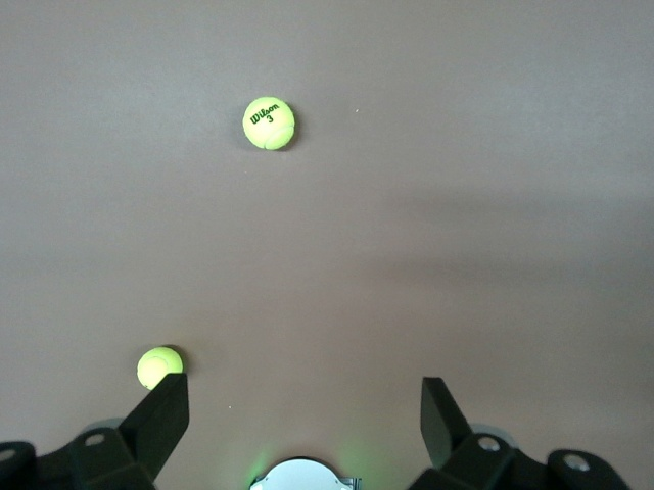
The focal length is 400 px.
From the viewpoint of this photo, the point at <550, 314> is 63.4 cm away.
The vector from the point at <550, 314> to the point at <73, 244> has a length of 76.4 cm.
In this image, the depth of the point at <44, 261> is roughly 62.0 cm.
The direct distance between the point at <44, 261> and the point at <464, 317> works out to 67.4 cm.
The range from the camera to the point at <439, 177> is 58.1 cm.
